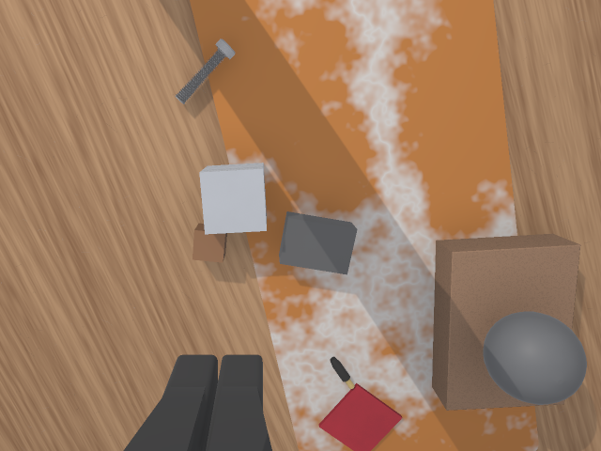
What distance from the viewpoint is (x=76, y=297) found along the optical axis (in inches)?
15.48

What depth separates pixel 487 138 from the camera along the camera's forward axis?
0.387 m

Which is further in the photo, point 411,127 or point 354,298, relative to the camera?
point 354,298

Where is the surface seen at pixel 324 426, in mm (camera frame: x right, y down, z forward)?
(22, 189, 434)

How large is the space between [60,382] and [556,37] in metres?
0.517

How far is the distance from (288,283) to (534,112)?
0.809ft

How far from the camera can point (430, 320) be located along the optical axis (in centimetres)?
42.1

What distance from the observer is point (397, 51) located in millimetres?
366

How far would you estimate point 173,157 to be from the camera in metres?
0.372

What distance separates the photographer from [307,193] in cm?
38.6

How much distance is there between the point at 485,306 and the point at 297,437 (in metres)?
0.214

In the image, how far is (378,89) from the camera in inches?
14.62

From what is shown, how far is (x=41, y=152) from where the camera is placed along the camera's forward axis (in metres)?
0.363

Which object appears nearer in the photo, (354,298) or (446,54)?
(446,54)

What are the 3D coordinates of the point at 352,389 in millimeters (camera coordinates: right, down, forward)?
(48, 152, 429)

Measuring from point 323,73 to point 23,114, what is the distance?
0.244 metres
